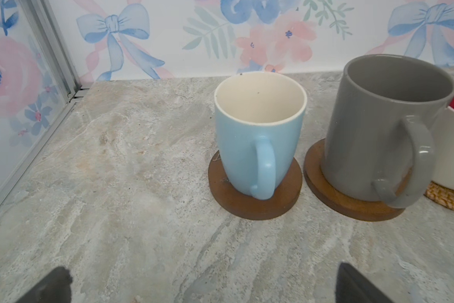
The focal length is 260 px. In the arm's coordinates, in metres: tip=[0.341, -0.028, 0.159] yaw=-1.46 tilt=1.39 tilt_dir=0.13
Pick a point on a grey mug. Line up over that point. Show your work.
Grey mug: at (364, 133)
Where the gripper would land: below the image
Offset right in the image ≈ 0.142 m
Offset up in the image ≈ 0.131 m
Image right, in the arm's axes = (cos(yaw), sin(yaw)) = (cos(-1.46), sin(-1.46)) = (0.111, -0.994)
Image up, in the arm's axes = (-sin(yaw), cos(yaw)) = (0.994, 0.111)
Move = offset right × image right + offset up × image up = 0.142 × (0.111, -0.994) + 0.131 × (0.994, 0.111) = (0.146, -0.127) m
Goal = tip + move = (0.341, -0.028) + (0.146, -0.127) = (0.487, -0.155) m
Length of the move = √(0.146² + (-0.127)²) = 0.194 m
Lined up already (within 0.02 m)? 0.194 ≥ 0.02, so no
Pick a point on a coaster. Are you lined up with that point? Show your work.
Coaster: at (241, 204)
Where the gripper would land: below the image
Offset right in the image ≈ 0.037 m
Offset up in the image ≈ 0.132 m
Image right, in the arm's axes = (cos(yaw), sin(yaw)) = (cos(-1.46), sin(-1.46)) = (0.111, -0.994)
Image up, in the arm's axes = (-sin(yaw), cos(yaw)) = (0.994, 0.111)
Move = offset right × image right + offset up × image up = 0.037 × (0.111, -0.994) + 0.132 × (0.994, 0.111) = (0.135, -0.022) m
Goal = tip + move = (0.341, -0.028) + (0.135, -0.022) = (0.476, -0.050) m
Length of the move = √(0.135² + (-0.022)²) = 0.137 m
Lined up (within 0.02 m)? 0.137 ≥ 0.02, so no
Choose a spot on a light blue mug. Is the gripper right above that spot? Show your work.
Light blue mug: at (259, 100)
Where the gripper would land: below the image
Offset right in the image ≈ 0.065 m
Offset up in the image ≈ 0.195 m
Image right, in the arm's axes = (cos(yaw), sin(yaw)) = (cos(-1.46), sin(-1.46)) = (0.111, -0.994)
Image up, in the arm's axes = (-sin(yaw), cos(yaw)) = (0.994, 0.111)
Move = offset right × image right + offset up × image up = 0.065 × (0.111, -0.994) + 0.195 × (0.994, 0.111) = (0.201, -0.043) m
Goal = tip + move = (0.341, -0.028) + (0.201, -0.043) = (0.542, -0.071) m
Length of the move = √(0.201² + (-0.043)²) = 0.206 m
Lined up (within 0.02 m)? 0.206 ≥ 0.02, so no
